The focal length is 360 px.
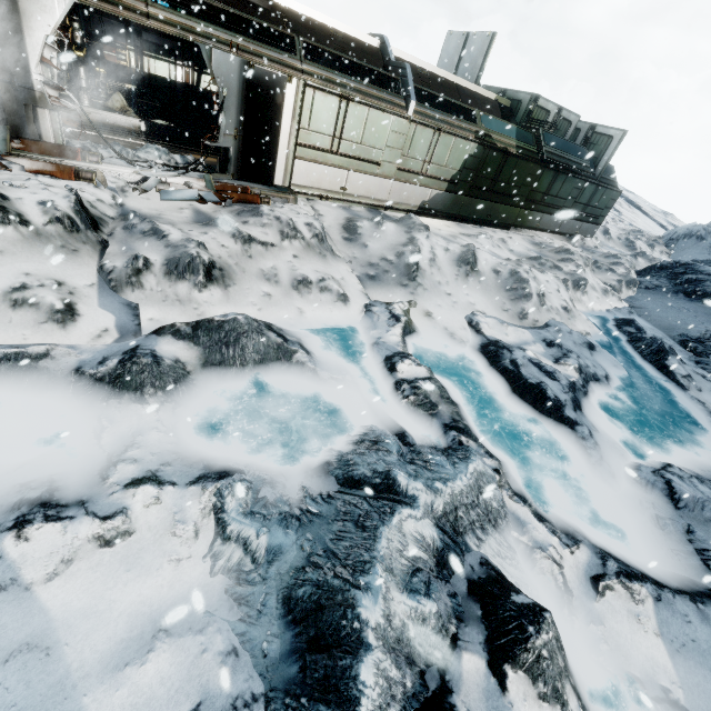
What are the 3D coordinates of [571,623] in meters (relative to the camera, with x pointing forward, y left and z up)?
(3.90, -2.37, -2.95)

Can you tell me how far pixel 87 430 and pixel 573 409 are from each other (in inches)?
310

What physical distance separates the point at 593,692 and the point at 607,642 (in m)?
0.51

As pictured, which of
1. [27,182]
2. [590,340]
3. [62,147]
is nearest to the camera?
[27,182]

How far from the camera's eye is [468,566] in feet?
12.5

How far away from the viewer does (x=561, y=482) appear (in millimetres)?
5707

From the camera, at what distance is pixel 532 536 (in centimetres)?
442

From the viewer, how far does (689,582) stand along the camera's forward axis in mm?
4570

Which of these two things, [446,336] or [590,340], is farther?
[590,340]

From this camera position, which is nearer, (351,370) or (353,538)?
(353,538)

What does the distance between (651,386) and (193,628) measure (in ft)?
38.6

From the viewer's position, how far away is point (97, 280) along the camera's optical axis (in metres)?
5.75

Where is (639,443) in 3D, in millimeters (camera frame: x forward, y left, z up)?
(7223, -5767, -1794)

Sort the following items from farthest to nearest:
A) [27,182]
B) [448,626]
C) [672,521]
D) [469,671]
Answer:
[27,182] → [672,521] → [448,626] → [469,671]

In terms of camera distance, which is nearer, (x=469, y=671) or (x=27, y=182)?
(x=469, y=671)

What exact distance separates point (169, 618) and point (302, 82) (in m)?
11.5

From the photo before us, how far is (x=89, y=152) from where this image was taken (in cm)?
785

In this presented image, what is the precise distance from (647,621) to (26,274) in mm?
8989

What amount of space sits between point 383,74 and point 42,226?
1171 cm

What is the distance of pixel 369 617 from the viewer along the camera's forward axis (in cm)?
284

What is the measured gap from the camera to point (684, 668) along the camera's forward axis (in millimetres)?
3676

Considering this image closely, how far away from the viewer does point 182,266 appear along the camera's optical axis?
20.3 feet

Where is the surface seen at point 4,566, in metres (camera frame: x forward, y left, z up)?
(2.84, 2.80, -1.68)
